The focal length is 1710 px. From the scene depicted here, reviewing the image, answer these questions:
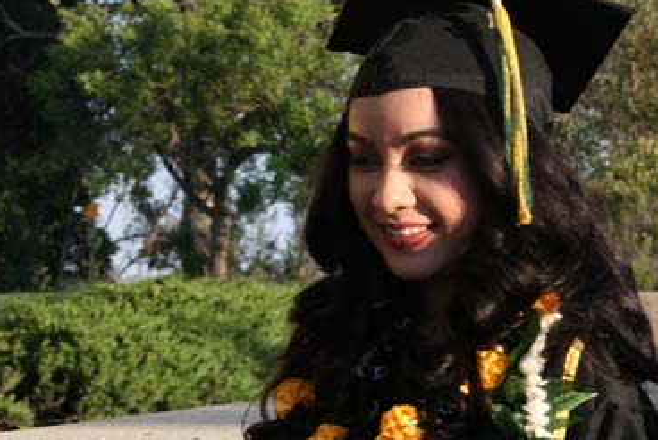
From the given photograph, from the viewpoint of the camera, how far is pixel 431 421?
225cm

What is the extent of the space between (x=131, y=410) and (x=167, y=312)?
1767 mm

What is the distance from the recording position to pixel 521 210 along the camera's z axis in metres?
2.19

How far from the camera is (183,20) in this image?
72.8 feet

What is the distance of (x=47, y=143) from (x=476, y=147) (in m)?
30.1

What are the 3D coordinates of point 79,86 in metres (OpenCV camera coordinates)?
(-4.01, -2.14, 27.30)

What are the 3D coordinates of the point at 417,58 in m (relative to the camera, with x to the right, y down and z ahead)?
(0.12, -0.22, 2.32)

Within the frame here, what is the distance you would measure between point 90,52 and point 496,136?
21366mm

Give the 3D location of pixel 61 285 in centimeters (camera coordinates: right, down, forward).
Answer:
(-473, 116, 3010)

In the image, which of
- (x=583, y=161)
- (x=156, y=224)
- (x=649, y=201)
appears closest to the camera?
(x=649, y=201)

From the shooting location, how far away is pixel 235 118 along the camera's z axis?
889 inches

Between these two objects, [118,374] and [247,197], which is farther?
[247,197]

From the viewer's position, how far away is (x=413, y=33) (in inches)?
93.3

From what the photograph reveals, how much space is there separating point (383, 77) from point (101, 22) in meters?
21.8

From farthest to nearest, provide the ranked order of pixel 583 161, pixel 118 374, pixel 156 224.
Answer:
1. pixel 156 224
2. pixel 583 161
3. pixel 118 374

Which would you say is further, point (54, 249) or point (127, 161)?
point (54, 249)

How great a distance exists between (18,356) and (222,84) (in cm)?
1446

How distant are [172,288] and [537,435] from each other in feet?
26.3

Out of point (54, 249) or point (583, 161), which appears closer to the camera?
point (583, 161)

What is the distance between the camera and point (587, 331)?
7.36ft

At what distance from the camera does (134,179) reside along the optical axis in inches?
1055

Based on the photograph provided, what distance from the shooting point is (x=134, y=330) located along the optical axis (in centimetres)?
820

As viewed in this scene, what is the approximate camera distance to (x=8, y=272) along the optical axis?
30.9 meters
